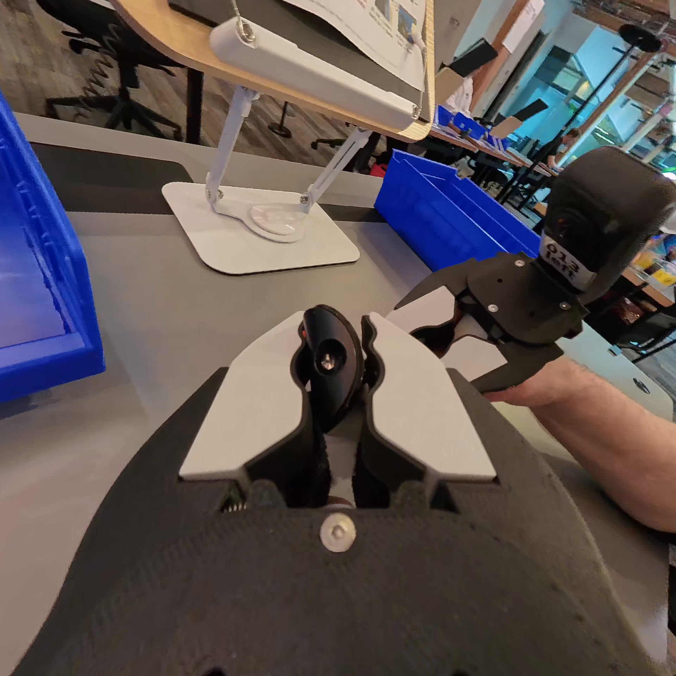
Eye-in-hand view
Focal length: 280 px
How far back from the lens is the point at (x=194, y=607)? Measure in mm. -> 41
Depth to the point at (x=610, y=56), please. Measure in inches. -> 189.2
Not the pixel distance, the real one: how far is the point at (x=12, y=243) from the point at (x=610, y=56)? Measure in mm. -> 8177
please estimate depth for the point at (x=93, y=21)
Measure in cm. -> 118.0
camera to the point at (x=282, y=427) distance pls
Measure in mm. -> 72
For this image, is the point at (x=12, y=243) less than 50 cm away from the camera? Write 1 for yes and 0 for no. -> 1
